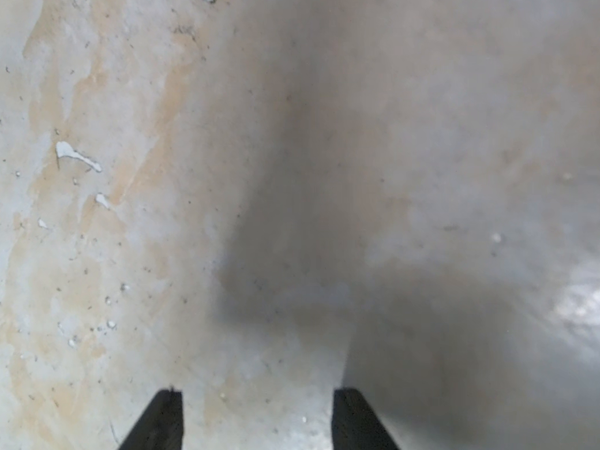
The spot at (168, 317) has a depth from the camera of 0.117 metres.
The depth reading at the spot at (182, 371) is 0.118 metres.
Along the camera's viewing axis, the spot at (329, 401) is 0.107 metres out.
